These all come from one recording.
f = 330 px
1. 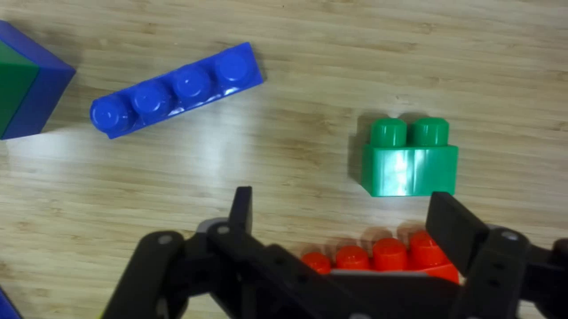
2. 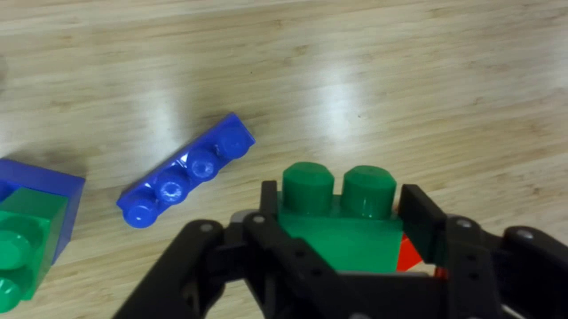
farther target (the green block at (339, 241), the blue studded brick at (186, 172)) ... the blue studded brick
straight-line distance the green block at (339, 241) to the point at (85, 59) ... 9.5 inches
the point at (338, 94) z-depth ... 12.8 inches
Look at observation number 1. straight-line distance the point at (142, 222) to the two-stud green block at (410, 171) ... 9.2 inches
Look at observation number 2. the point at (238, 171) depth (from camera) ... 12.7 inches
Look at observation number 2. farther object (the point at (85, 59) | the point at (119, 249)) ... the point at (119, 249)
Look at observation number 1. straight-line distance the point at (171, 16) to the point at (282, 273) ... 9.5 inches
